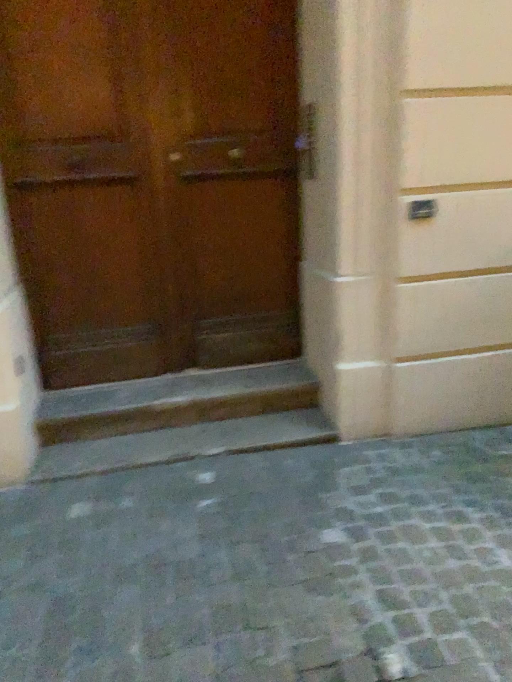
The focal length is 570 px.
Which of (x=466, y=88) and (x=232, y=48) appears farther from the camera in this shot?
(x=232, y=48)

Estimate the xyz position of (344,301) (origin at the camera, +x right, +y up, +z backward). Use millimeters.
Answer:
(396, 144, -2525)

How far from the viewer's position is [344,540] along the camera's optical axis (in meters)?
2.01

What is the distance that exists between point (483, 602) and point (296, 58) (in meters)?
2.36

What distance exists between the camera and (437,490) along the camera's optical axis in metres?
2.30

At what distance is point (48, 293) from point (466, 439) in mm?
2125

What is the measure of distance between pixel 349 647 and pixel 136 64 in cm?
246

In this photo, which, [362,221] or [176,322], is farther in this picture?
[176,322]

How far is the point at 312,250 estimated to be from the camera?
2.76m

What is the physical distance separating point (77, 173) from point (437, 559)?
2210mm

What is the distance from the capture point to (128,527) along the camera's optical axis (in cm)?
210

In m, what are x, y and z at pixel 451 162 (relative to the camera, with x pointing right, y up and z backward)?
(0.83, 0.72, -2.40)

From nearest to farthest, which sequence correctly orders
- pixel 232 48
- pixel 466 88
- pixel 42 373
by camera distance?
pixel 466 88 → pixel 232 48 → pixel 42 373

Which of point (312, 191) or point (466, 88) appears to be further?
point (312, 191)

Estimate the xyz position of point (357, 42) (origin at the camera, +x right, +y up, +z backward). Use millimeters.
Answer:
(401, 1139, -2225)

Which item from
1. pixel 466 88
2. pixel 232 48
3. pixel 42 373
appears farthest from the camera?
pixel 42 373

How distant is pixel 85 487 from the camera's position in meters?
2.35

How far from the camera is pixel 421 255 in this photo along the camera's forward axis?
250 centimetres

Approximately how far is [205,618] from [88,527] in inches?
25.3

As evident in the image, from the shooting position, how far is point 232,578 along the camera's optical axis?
6.06 ft

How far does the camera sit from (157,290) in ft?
9.48

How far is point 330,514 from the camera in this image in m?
2.16

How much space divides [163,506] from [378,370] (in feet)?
3.75
